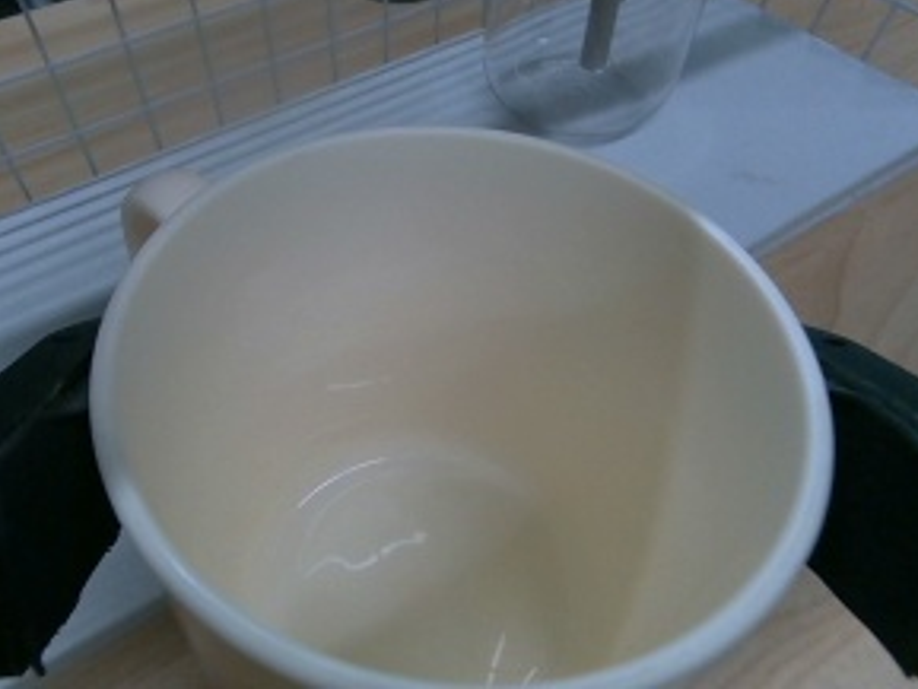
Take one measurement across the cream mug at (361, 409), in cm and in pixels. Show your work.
Real size ≈ 7.6 cm
Opposite edges: (93, 409), (827, 409)
Size in pixels = 827 - 93 = 734 px
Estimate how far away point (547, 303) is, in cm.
11.1
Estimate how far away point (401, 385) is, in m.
0.132
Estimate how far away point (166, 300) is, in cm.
8.6
